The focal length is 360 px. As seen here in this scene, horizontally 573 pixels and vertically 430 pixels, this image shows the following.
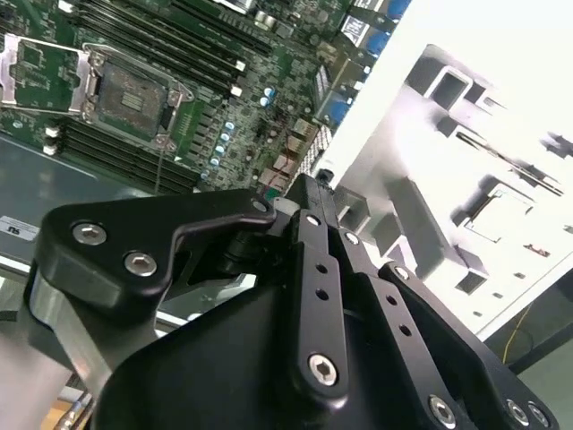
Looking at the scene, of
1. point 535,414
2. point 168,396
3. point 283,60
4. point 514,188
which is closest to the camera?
point 168,396

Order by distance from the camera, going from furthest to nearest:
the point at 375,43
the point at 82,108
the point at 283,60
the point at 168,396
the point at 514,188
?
the point at 514,188
the point at 82,108
the point at 283,60
the point at 375,43
the point at 168,396

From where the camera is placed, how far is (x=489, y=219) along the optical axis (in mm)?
386

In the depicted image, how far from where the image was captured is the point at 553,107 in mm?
337

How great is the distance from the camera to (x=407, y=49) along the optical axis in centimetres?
16.6

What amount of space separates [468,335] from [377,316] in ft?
0.108

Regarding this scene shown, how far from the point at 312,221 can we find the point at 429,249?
0.634ft

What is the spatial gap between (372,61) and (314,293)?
0.170 meters

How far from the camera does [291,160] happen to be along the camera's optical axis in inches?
13.04

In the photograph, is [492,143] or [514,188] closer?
[492,143]

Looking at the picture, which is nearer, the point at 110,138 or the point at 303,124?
the point at 303,124

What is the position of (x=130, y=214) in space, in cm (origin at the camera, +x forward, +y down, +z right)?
(8.4, 0.1, -3.7)

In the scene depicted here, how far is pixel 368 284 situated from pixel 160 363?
2.36 inches

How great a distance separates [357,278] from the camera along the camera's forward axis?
106mm

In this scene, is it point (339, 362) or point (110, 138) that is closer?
point (339, 362)

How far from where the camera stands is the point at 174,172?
37.2 centimetres

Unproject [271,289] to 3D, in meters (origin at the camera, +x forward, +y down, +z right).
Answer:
(0.091, 0.020, -0.003)

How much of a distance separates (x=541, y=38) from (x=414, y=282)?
31.5 centimetres

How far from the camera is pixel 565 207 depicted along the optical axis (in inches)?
15.70

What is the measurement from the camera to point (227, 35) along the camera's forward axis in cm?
30.1

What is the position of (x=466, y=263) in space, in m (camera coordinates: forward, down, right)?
(0.397, 0.058, 0.205)

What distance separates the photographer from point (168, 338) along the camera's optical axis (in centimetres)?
6.6
